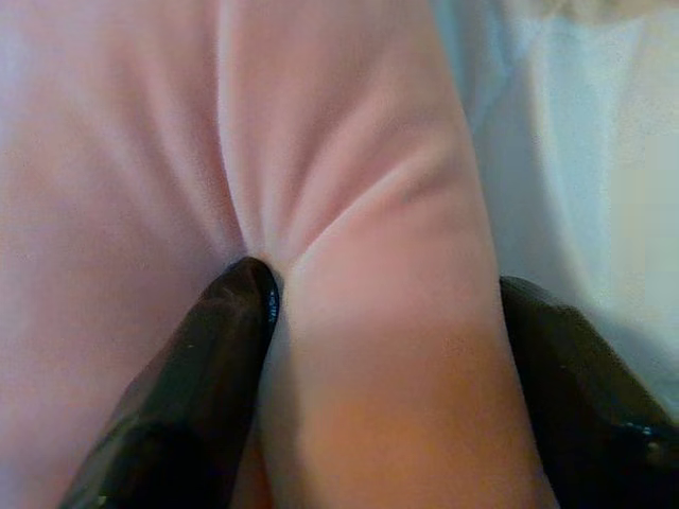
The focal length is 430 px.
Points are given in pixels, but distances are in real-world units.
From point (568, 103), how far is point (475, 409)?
3.86 inches

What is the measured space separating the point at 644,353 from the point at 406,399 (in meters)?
0.05

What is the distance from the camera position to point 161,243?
8.9 centimetres

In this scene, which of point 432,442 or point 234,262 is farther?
point 234,262

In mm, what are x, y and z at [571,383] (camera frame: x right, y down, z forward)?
(36, 20, 66)

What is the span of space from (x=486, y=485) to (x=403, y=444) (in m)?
0.01

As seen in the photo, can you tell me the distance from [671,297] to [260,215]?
0.285 ft

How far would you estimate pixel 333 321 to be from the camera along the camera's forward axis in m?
0.08

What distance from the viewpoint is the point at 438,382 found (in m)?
0.07

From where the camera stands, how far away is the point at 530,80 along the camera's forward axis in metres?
0.13

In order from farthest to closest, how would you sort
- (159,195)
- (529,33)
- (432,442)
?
(529,33)
(159,195)
(432,442)

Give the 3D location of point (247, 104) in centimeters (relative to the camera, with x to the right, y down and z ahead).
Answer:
(-1.7, -2.9, 8.3)

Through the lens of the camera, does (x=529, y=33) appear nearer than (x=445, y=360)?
No

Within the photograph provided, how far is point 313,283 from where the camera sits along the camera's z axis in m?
0.08

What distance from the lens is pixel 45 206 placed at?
85mm

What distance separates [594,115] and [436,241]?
0.248 feet

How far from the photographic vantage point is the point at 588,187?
0.11 meters

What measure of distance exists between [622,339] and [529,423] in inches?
1.34

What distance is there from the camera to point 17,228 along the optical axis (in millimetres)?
85

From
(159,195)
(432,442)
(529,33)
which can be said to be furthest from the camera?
(529,33)

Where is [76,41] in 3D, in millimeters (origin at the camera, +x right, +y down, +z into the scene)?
(-50, -41, 83)

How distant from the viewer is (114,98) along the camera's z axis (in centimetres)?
8.5

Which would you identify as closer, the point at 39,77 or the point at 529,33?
the point at 39,77
